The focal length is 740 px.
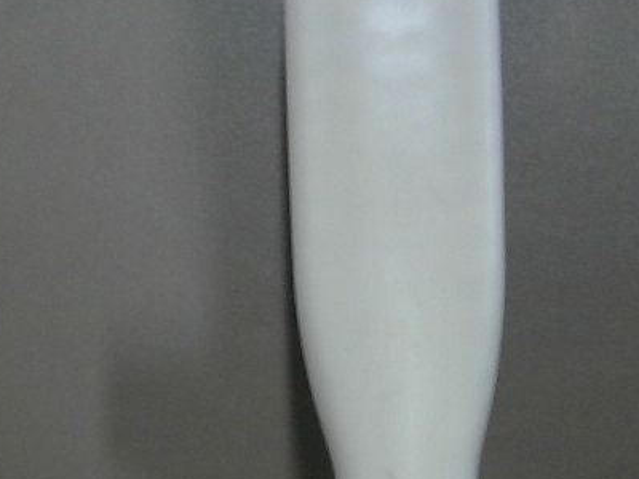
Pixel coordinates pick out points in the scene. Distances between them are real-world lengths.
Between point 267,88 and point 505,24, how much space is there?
0.07 meters

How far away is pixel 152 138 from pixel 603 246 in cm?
12.4

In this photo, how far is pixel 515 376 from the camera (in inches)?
7.63

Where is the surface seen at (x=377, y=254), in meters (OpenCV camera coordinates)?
(0.011, 0.003, 0.137)

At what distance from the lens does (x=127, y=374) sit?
20.0 centimetres

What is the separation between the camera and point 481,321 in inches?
5.43

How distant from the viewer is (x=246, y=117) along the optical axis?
0.20m

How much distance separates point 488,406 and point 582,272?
2.80 inches

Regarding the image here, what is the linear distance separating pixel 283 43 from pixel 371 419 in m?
0.11

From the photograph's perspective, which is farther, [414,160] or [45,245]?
[45,245]

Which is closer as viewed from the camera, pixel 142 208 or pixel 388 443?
pixel 388 443

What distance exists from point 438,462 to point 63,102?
5.55 inches

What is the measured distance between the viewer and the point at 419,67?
141 mm

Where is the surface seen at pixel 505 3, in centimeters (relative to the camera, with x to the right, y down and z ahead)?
(5.0, -6.3, 20.1)

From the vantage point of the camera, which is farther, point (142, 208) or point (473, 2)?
point (142, 208)

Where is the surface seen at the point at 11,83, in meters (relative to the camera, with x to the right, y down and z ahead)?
(-0.084, -0.043, 0.207)

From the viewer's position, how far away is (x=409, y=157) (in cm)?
13.9

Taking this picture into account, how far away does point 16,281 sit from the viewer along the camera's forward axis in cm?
20.4

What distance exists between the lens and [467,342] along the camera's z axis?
5.38 inches

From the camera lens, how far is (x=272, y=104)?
0.664ft

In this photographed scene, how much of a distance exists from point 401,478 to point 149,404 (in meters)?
0.09
